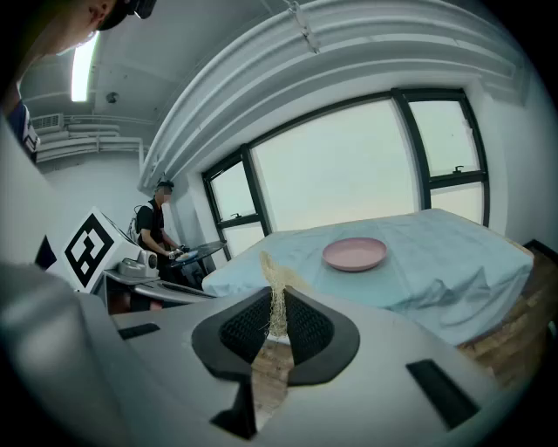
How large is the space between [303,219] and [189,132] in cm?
157.7

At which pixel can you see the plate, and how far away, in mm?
[356, 252], 492 mm

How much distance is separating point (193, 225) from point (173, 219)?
0.641 metres

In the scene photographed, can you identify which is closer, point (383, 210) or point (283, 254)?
point (283, 254)

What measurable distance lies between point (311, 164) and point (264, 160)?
570 mm

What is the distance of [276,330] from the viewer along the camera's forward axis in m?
0.096

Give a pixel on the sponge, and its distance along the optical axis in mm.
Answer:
(276, 293), 97 mm

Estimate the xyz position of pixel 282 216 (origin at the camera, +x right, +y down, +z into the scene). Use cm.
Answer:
(4.7, -6.7, 154.3)

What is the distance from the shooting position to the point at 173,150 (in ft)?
4.113

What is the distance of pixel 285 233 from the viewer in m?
1.098

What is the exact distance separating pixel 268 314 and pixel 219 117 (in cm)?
160.2

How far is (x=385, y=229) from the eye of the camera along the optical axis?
0.602 meters

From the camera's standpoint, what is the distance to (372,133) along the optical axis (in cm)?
88.6

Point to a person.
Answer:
(153, 229)

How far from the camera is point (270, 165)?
144.6cm

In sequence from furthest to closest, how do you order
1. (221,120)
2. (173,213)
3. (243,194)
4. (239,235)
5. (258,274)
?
(173,213)
(239,235)
(243,194)
(221,120)
(258,274)

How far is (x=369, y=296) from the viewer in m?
0.269

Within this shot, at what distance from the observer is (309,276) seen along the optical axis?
0.437 m

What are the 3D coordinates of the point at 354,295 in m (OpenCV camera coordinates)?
(0.200, 0.195, 0.293)

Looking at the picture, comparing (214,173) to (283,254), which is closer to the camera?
(283,254)
